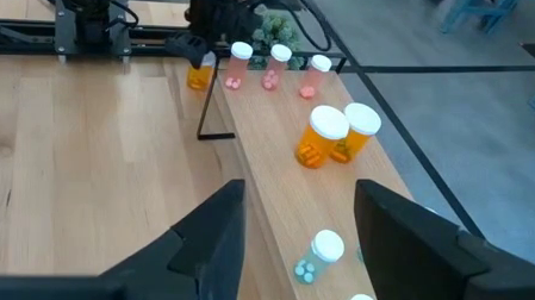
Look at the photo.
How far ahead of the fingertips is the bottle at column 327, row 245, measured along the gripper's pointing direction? Roughly 0.18 metres ahead of the tips.
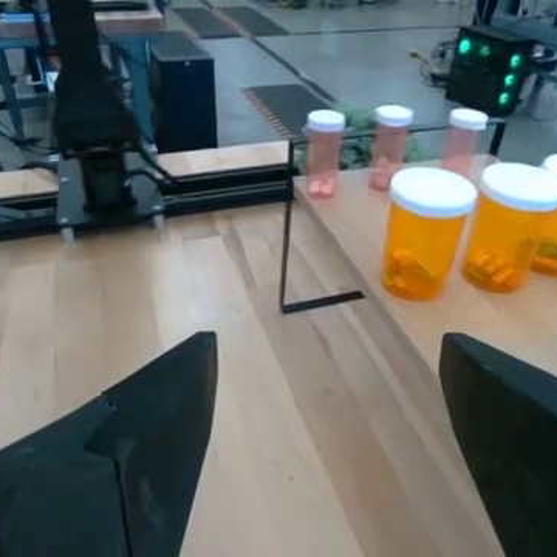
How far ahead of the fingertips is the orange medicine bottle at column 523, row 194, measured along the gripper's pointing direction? Roughly 0.17 metres ahead of the tips.
